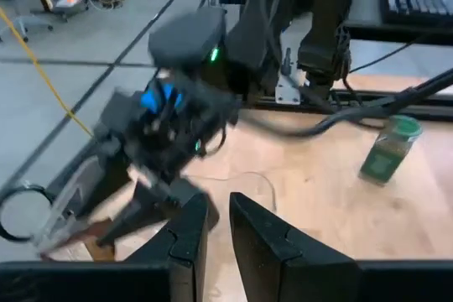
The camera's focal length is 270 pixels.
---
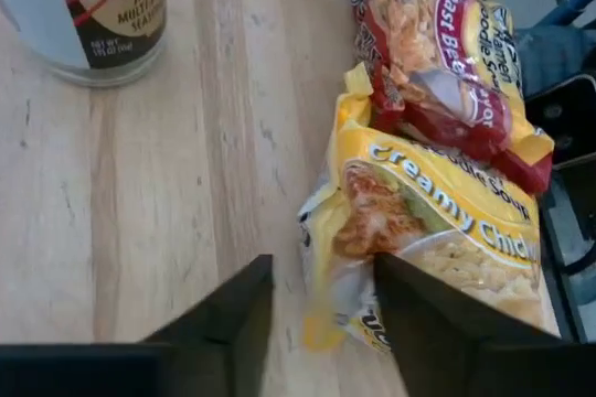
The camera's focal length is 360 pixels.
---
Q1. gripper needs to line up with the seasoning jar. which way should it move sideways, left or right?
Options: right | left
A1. left

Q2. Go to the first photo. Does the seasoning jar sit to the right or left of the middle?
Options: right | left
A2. right

